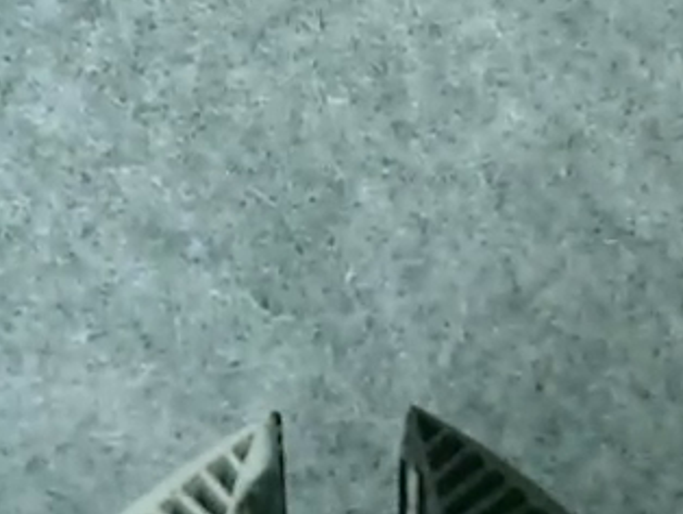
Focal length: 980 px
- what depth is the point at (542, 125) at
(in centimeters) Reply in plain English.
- Depth: 16.1 cm.
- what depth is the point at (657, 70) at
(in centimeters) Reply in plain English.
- Depth: 16.6 cm.
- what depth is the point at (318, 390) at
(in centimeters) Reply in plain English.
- Depth: 14.8 cm.
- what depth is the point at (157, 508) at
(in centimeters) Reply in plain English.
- Depth: 11.0 cm.
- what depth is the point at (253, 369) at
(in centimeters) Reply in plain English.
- Depth: 14.8 cm.
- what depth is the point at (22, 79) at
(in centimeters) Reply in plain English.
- Depth: 15.1 cm.
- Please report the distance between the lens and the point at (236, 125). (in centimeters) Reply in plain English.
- It's about 15.4 cm away.
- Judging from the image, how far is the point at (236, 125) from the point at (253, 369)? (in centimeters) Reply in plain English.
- Close to 3.8 cm.
